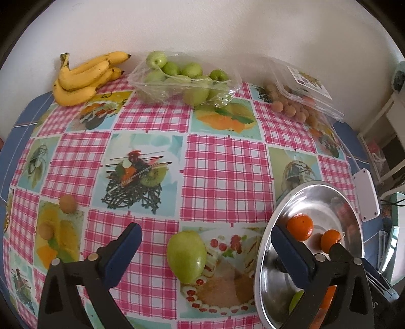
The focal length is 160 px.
Of the surface at <199, 193> and the green apple near <185, 256>, which sits deeper in the scene?
The surface at <199, 193>.
Based on this photo, what's the distance between the surface at <199, 193> and the green apple near <185, 256>?
8.1 centimetres.
Give me the range from the camera to the steel bowl near <263, 243>.
14.0 centimetres.
What depth would a depth sensor at the camera report for the surface at <127, 84>?
27.2 centimetres.
What's the z-distance of the surface at <206, 75> from the camera?
25.6 centimetres.
Depth to the surface at <327, 185>, please.
18.1 centimetres.
Relative to the camera, is the surface at <224, 196> nearer than the surface at <276, 135>? Write 1 for yes and 0 for no.
1
